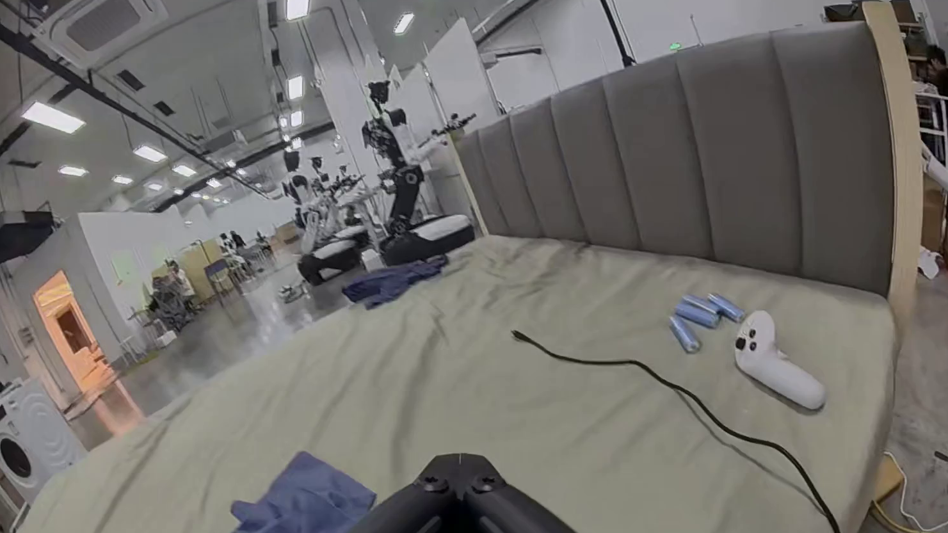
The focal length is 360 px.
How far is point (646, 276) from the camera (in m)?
0.56
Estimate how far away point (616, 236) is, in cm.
69.5
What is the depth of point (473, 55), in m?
2.27
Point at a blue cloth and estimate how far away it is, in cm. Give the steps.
Position in the image: (379, 286)
Edges: (349, 298), (445, 264)
Size in the image = √((445 - 349)² + (298 - 264)²) = 102 px
Actual size ≈ 30.5 cm
Distance = focal length × actual size / size in the image = 360 × 30.5 / 102 = 107.6 cm
